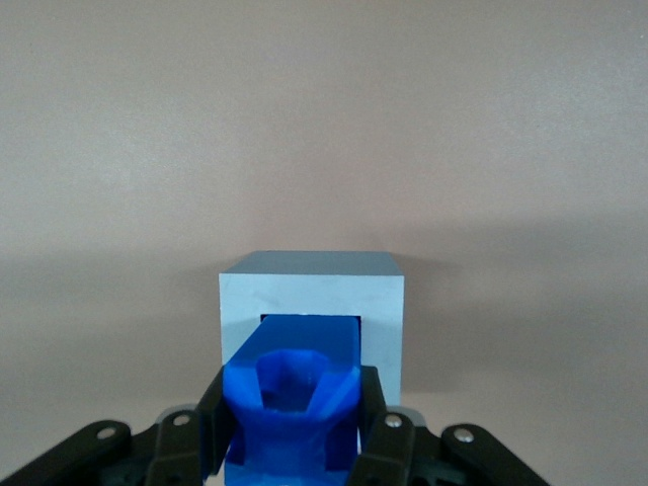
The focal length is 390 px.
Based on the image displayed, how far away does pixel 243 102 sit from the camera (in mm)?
253

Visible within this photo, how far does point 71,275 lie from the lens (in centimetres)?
27.4

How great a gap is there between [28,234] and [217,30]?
0.630 ft

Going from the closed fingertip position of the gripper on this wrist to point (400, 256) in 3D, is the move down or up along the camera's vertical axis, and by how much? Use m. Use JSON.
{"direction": "up", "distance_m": 0.045}

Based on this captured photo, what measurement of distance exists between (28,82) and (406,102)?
25.0 cm

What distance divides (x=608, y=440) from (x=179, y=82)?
38.7 centimetres

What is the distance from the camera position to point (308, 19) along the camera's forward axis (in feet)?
0.804

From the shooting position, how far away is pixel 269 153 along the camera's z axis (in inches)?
10.13

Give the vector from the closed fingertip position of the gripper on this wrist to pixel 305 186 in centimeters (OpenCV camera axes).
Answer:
(-0.6, -9.1, 10.5)

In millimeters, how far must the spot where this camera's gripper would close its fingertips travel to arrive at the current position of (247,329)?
48

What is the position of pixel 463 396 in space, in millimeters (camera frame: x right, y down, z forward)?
(96, 109, 276)

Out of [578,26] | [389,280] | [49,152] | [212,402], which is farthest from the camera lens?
[49,152]

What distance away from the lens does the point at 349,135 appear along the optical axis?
9.99 inches

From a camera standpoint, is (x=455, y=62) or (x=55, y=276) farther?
(x=55, y=276)

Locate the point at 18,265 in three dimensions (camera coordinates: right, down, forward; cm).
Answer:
(-22.1, 1.6, 27.5)

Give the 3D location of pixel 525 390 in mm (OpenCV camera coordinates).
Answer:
(140, 104, 274)

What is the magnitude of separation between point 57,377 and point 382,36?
1.085 ft

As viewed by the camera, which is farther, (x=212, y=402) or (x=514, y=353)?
(x=514, y=353)

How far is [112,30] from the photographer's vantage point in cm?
25.0

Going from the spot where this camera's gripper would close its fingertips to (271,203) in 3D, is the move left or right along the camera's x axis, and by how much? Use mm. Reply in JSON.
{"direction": "left", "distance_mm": 28}

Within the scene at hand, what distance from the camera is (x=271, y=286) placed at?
19.0 cm

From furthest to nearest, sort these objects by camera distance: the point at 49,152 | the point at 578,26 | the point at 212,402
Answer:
the point at 49,152 > the point at 578,26 > the point at 212,402

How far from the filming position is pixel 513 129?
0.249m

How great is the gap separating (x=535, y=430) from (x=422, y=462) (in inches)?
9.24

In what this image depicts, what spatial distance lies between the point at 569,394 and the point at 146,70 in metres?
0.364

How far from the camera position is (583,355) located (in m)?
0.269

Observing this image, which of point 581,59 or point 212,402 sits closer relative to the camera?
point 212,402
